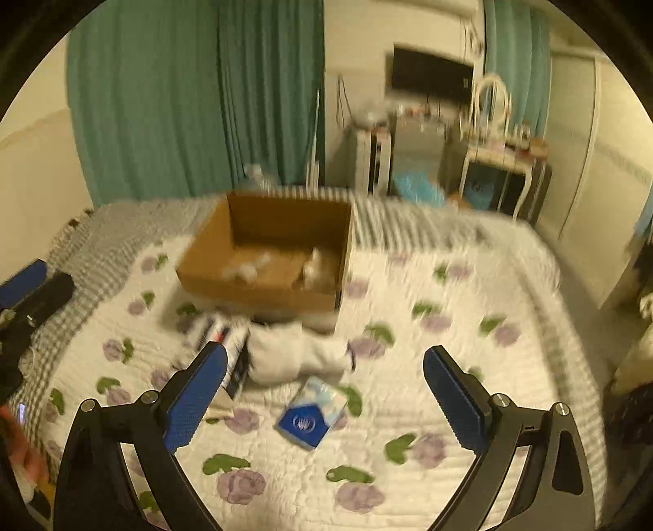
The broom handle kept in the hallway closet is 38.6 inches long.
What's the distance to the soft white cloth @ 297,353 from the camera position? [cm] 27.6cm.
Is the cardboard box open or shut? Open
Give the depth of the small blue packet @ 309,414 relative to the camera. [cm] 25.0cm.
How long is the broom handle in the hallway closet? The broom handle is 38.6 inches long.
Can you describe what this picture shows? Two dark gripper jaws with blue pads reach over a flower-patterned bed holding a cardboard box, some cloth items and a small blue and white packet, with curtains, a television and a dressing table behind.
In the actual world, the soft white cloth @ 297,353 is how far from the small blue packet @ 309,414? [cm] 7.2cm.
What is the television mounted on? The far wall
